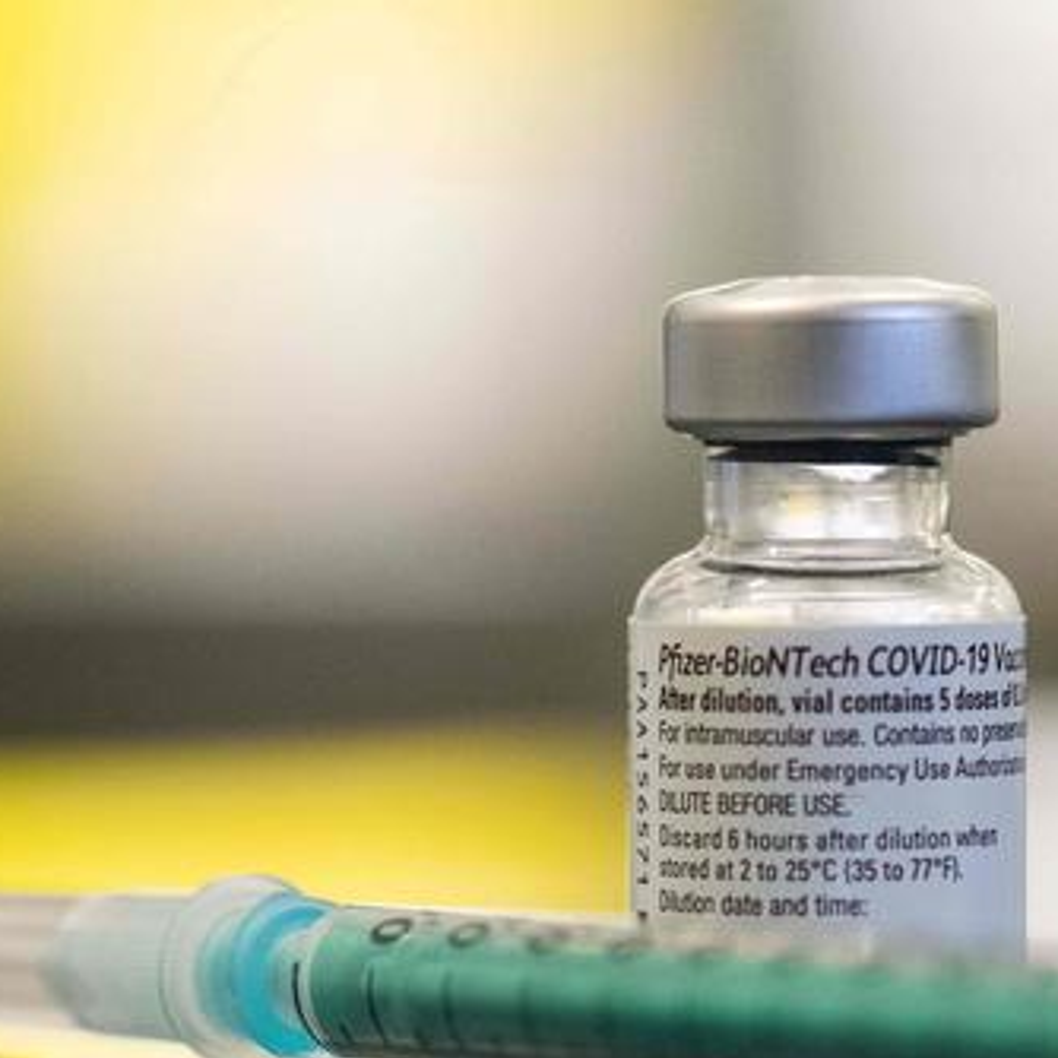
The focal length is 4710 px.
* **the vial neck at (825, 508) depth estimate:** 20 centimetres
* **depth reading for the syringe barrel at (771, 1012):** 18 centimetres
* **the white label at (831, 780) distance from viewpoint:** 19 centimetres
* **the vaccine vial at (828, 628) camera depth:** 19 centimetres
* **depth reading for the silver aluminium cap at (831, 359):** 19 centimetres
* **pixel (742, 654) camera range:** 19 centimetres
